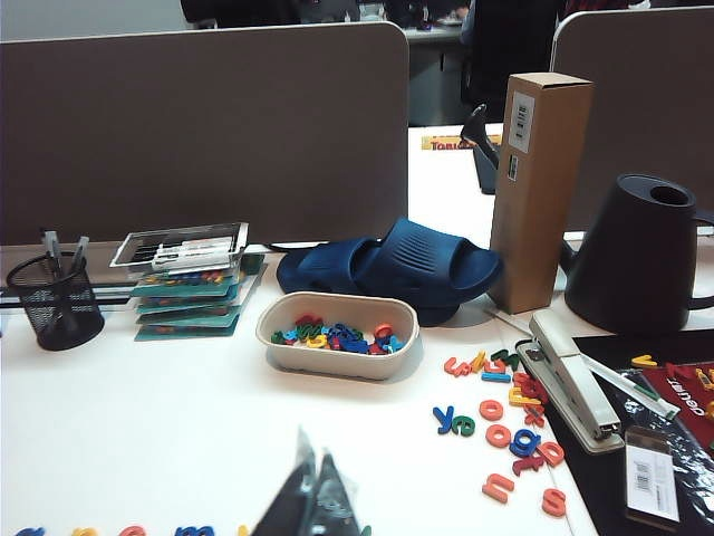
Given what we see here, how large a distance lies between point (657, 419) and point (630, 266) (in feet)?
0.605

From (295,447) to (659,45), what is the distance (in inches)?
26.77

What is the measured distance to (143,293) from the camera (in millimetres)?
693

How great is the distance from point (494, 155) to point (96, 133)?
0.572 metres

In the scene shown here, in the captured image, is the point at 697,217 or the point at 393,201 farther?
the point at 393,201

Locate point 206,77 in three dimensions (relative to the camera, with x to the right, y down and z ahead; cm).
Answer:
(-21.5, -25.9, 69.9)

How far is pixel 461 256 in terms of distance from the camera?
2.185ft

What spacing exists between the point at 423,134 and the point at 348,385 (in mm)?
937

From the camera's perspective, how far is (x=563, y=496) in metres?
0.445

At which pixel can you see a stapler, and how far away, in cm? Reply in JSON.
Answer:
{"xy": [575, 381], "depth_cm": 50.6}

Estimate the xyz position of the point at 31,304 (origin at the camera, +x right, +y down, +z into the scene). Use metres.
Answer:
(-0.411, 0.047, 0.632)

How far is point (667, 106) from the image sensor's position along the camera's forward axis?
27.89 inches

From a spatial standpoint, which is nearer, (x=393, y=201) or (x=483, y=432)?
(x=483, y=432)

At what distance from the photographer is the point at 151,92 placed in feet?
2.325

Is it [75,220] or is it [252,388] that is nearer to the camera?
[252,388]

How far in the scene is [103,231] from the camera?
0.822 m

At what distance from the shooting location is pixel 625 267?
2.009ft

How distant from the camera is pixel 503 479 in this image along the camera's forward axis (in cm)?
46.2
